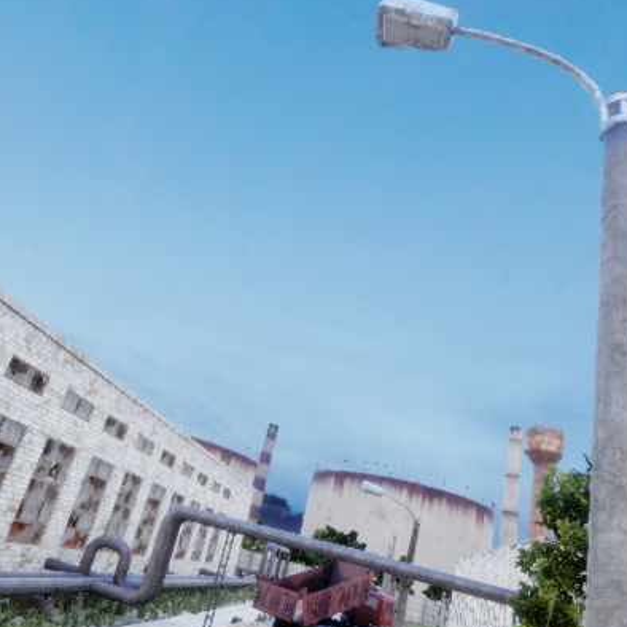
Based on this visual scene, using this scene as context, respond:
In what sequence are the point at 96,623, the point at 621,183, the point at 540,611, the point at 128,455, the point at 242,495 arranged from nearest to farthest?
the point at 621,183 < the point at 540,611 < the point at 96,623 < the point at 128,455 < the point at 242,495

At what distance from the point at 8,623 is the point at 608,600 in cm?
1933

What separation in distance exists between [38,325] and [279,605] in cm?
1858

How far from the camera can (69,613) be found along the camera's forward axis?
1781 cm

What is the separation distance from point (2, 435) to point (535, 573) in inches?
1779

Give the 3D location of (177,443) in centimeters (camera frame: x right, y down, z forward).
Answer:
(-1106, 1056, 3924)

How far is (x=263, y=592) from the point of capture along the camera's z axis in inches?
1052

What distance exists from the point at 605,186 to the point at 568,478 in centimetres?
1599

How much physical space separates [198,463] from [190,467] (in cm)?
130

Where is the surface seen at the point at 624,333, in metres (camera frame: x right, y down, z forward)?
(2.24, 0.17, 3.95)

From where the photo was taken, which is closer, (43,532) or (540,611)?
(540,611)

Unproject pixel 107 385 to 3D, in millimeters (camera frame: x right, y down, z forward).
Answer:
(-12196, 4369, 28571)

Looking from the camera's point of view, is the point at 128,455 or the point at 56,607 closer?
the point at 56,607

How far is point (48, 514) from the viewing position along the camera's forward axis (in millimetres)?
24808

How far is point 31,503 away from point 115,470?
84.8ft

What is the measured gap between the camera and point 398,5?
5.87 meters

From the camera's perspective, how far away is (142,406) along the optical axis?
107 ft

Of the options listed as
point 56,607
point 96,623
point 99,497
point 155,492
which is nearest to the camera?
point 96,623

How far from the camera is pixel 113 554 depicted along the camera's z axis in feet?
103

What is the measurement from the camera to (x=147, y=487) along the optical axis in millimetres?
35020

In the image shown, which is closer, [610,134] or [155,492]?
[610,134]

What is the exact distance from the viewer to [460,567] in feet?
140

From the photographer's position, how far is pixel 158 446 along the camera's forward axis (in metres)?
36.0
